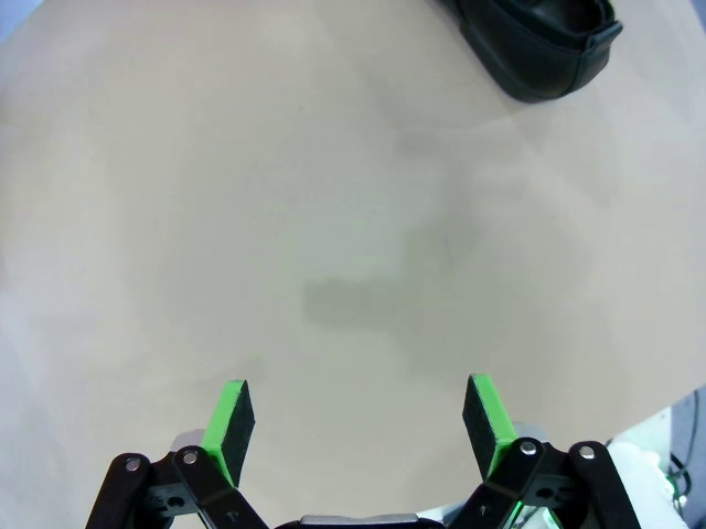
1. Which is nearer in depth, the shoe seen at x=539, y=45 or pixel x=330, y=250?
The shoe seen at x=539, y=45 is closer to the camera.
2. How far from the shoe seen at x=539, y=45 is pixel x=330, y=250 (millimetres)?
Roughly 183 millimetres.
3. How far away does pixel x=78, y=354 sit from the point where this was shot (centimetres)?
30.2 centimetres from the camera.
